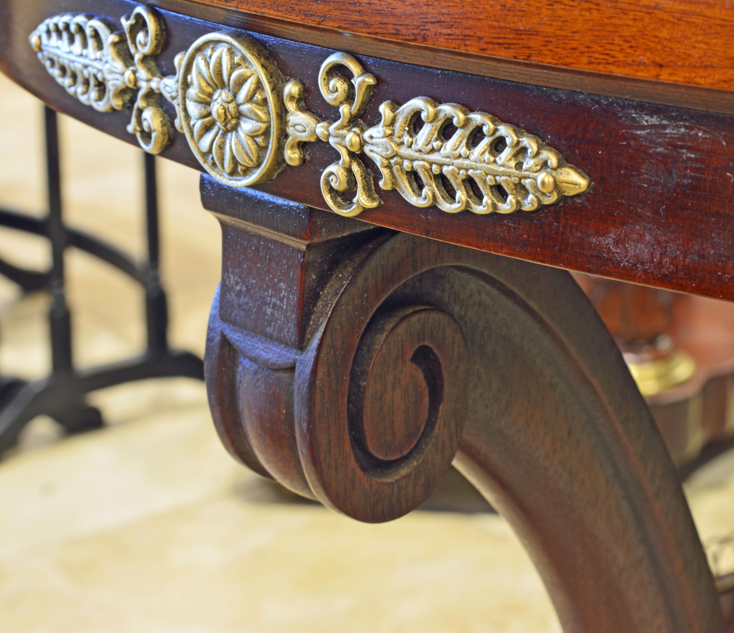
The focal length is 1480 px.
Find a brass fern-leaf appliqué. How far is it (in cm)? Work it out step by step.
Location: (467, 161)
Opposite edges: (365, 136), (588, 187)
Size in the image = √((588 − 365)² + (187 − 136)²) = 229 px
Real size ≈ 7.7 cm
Depth = focal length × real size / size in the image = 1480 × 7.7 / 229 = 49.8 cm
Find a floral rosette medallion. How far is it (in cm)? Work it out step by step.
Location: (232, 108)
Opposite edges: (217, 33), (248, 184)
Size in the image = √((248 − 217)² + (184 − 33)²) = 154 px
Real size ≈ 5.8 cm
Depth = focal length × real size / size in the image = 1480 × 5.8 / 154 = 55.7 cm
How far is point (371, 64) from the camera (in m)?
0.512
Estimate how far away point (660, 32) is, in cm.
44.5
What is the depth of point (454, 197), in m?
0.512
